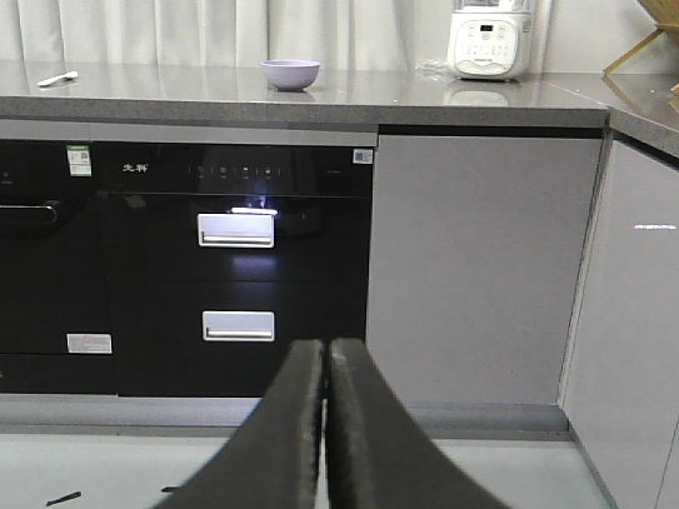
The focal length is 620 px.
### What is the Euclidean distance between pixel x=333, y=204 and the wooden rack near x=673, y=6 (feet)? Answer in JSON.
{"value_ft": 3.2}

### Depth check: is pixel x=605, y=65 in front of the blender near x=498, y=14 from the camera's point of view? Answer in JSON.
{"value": false}

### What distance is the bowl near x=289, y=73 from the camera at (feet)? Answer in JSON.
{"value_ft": 4.3}

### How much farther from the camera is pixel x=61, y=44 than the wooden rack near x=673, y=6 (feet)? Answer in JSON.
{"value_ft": 0.9}

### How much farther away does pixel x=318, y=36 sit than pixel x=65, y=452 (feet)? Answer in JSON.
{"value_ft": 1.0}

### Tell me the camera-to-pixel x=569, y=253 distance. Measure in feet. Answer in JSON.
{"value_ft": 4.5}

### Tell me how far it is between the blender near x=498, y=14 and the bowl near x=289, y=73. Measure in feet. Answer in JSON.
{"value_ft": 1.9}

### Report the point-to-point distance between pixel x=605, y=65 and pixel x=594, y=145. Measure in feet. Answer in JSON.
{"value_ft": 2.2}

